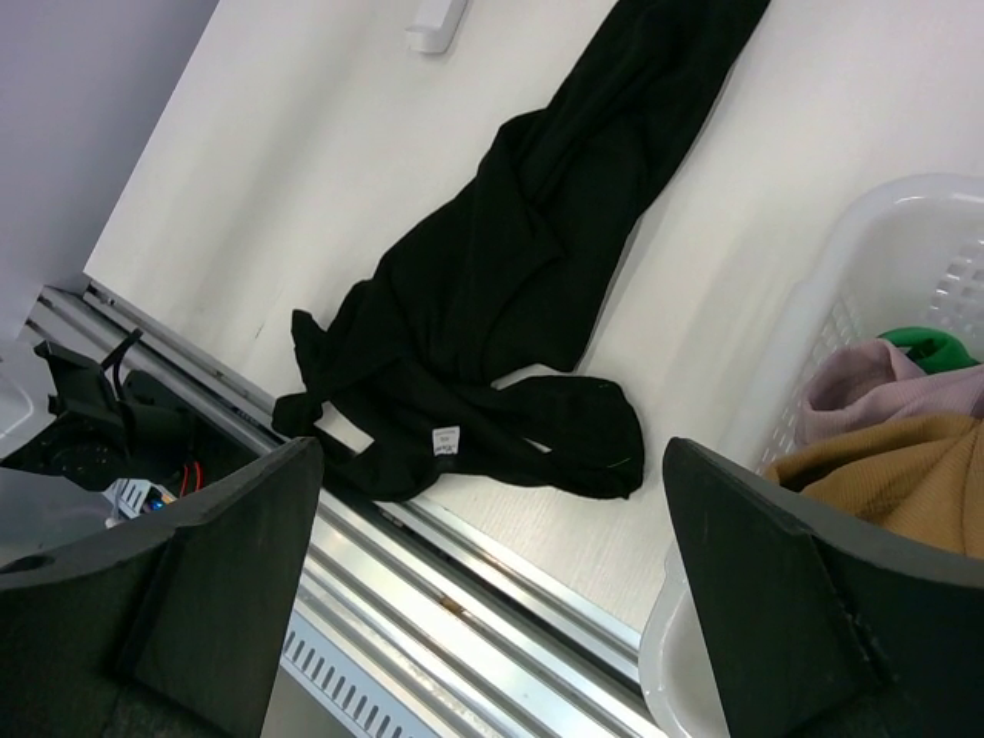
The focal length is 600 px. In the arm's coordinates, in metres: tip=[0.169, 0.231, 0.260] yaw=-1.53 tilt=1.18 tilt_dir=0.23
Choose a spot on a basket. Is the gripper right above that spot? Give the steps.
Basket: pixel (900, 262)
Going straight down, the gripper lands at: (667, 504)
Error right in the picture ~ 0.124 m
Error up in the picture ~ 0.095 m
Picture right, in the arm's axes = (cos(yaw), sin(yaw)) = (cos(-1.53), sin(-1.53)) = (0.041, -0.999)
Picture up, in the arm's axes = (-sin(yaw), cos(yaw)) = (0.999, 0.041)
Move = error right * picture right + error up * picture up = 0.124 * (0.041, -0.999) + 0.095 * (0.999, 0.041) = (0.100, -0.120) m
New position = tip + move = (0.169, 0.231) + (0.100, -0.120) = (0.269, 0.111) m
Distance to move = sqrt(0.100**2 + (-0.120)**2) = 0.156 m
Lined up (within 0.02 m)? 0.156 >= 0.02, so no
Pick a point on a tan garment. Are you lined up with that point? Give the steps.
Tan garment: pixel (907, 475)
Going straight down, the gripper lands at: (667, 504)
Error right in the picture ~ 0.109 m
Error up in the picture ~ 0.001 m
Picture right, in the arm's axes = (cos(yaw), sin(yaw)) = (cos(-1.53), sin(-1.53)) = (0.041, -0.999)
Picture up, in the arm's axes = (-sin(yaw), cos(yaw)) = (0.999, 0.041)
Move = error right * picture right + error up * picture up = 0.109 * (0.041, -0.999) + 0.001 * (0.999, 0.041) = (0.005, -0.109) m
New position = tip + move = (0.169, 0.231) + (0.005, -0.109) = (0.174, 0.122) m
Distance to move = sqrt(0.005**2 + (-0.109)**2) = 0.109 m
Lined up (within 0.02 m)? 0.109 >= 0.02, so no
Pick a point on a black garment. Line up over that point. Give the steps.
Black garment: pixel (489, 291)
Going straight down, the gripper lands at: (667, 504)
Error right in the picture ~ -0.095 m
Error up in the picture ~ 0.138 m
Picture right, in the arm's axes = (cos(yaw), sin(yaw)) = (cos(-1.53), sin(-1.53)) = (0.041, -0.999)
Picture up, in the arm's axes = (-sin(yaw), cos(yaw)) = (0.999, 0.041)
Move = error right * picture right + error up * picture up = -0.095 * (0.041, -0.999) + 0.138 * (0.999, 0.041) = (0.134, 0.101) m
New position = tip + move = (0.169, 0.231) + (0.134, 0.101) = (0.303, 0.332) m
Distance to move = sqrt(0.134**2 + 0.101**2) = 0.168 m
Lined up already (within 0.02 m)? 0.168 >= 0.02, so no
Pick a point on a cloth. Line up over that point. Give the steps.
Cloth: pixel (869, 385)
Going straight down, the gripper lands at: (667, 504)
Error right in the picture ~ 0.107 m
Error up in the picture ~ 0.046 m
Picture right, in the arm's axes = (cos(yaw), sin(yaw)) = (cos(-1.53), sin(-1.53)) = (0.041, -0.999)
Picture up, in the arm's axes = (-sin(yaw), cos(yaw)) = (0.999, 0.041)
Move = error right * picture right + error up * picture up = 0.107 * (0.041, -0.999) + 0.046 * (0.999, 0.041) = (0.050, -0.105) m
New position = tip + move = (0.169, 0.231) + (0.050, -0.105) = (0.219, 0.126) m
Distance to move = sqrt(0.050**2 + (-0.105)**2) = 0.116 m
Lined up already (within 0.02 m)? 0.116 >= 0.02, so no
